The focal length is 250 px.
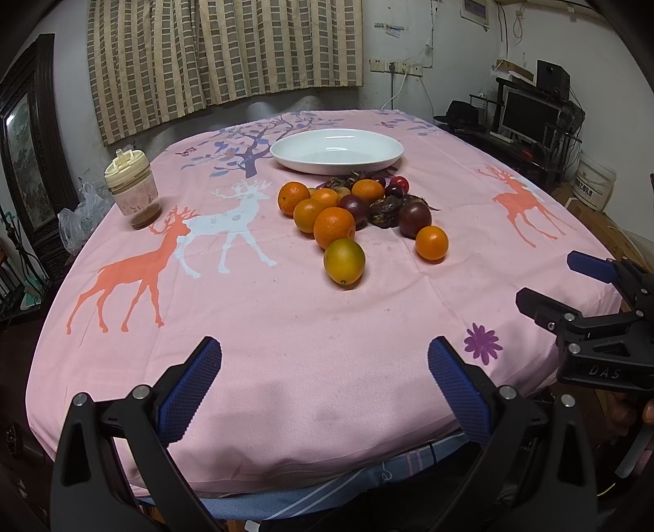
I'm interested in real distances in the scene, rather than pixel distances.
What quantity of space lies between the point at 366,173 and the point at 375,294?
0.686ft

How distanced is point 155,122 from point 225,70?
0.466 meters

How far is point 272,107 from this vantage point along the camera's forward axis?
1.093m

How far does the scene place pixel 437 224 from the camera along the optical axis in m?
0.287

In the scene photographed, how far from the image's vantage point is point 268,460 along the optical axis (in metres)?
0.121

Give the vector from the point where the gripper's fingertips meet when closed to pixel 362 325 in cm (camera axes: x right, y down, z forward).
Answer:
(2.9, 0.6, 5.2)

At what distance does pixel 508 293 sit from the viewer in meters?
0.189

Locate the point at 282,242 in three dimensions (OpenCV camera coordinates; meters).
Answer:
(-0.047, -0.031, 0.282)

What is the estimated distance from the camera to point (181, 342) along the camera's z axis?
18.8 cm

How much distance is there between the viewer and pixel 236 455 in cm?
12.0

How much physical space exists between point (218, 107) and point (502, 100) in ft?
5.740

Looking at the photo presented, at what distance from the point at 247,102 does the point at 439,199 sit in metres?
1.169

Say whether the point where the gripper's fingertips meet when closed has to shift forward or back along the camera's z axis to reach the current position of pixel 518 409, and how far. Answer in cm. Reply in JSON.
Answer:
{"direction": "back", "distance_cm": 8.0}

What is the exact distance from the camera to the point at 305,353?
170 millimetres

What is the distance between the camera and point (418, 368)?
0.152m

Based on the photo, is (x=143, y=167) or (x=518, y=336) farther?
(x=143, y=167)

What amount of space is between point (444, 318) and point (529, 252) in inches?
7.69

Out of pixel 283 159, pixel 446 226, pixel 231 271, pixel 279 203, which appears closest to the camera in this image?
pixel 231 271

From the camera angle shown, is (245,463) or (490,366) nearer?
(245,463)

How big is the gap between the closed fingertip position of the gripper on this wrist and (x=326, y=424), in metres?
0.060

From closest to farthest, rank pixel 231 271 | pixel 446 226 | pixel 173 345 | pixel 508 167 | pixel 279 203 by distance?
pixel 173 345
pixel 231 271
pixel 446 226
pixel 279 203
pixel 508 167

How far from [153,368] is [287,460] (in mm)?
132

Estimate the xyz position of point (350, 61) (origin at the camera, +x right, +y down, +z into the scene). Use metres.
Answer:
(0.133, -1.016, 0.912)

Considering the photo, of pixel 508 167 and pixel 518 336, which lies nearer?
pixel 518 336

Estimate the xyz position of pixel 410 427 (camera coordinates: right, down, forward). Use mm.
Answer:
(55, 100, 129)

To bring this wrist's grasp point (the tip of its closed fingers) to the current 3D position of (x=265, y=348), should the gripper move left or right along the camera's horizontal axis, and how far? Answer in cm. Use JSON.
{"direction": "left", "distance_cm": 4.3}

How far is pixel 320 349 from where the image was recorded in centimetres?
17.2
